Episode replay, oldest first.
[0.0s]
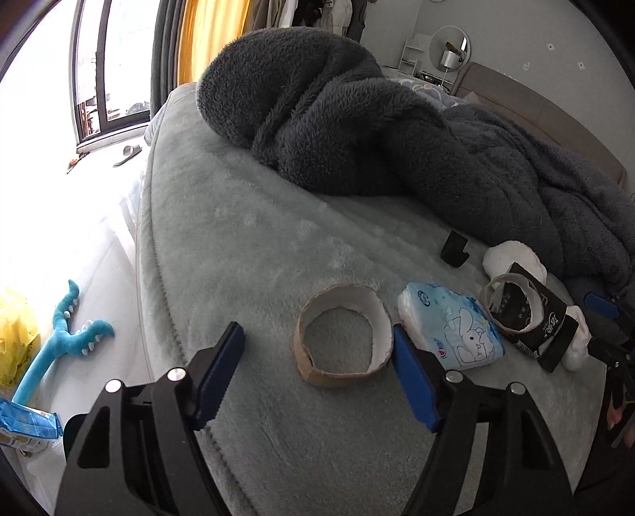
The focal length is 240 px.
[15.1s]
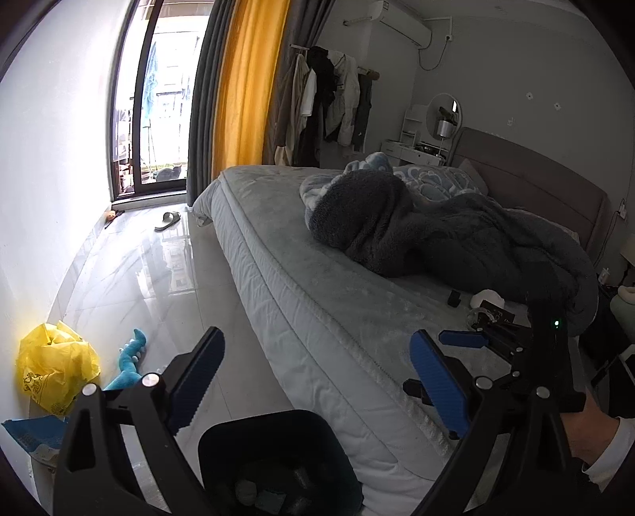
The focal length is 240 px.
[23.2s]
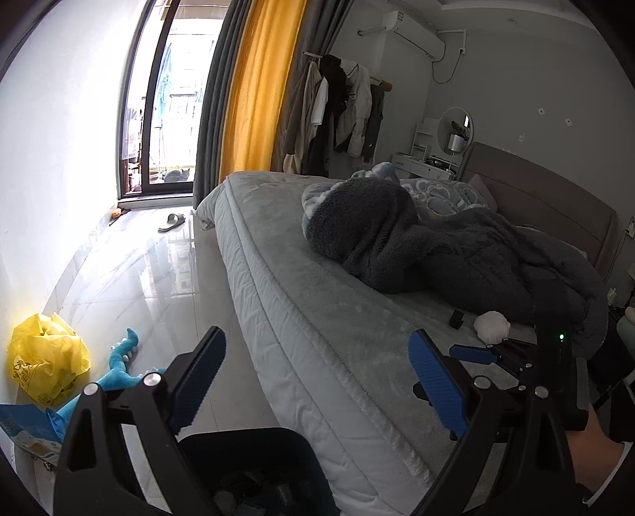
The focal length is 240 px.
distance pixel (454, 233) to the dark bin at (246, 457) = 0.645 meters.
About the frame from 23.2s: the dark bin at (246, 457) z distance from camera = 0.290 meters.
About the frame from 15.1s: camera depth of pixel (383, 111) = 2.176 meters.
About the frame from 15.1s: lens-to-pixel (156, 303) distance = 0.846 meters.
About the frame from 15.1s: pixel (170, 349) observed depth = 0.690 meters.
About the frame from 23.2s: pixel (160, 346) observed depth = 0.678 meters.
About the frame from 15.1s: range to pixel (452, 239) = 0.447 meters.
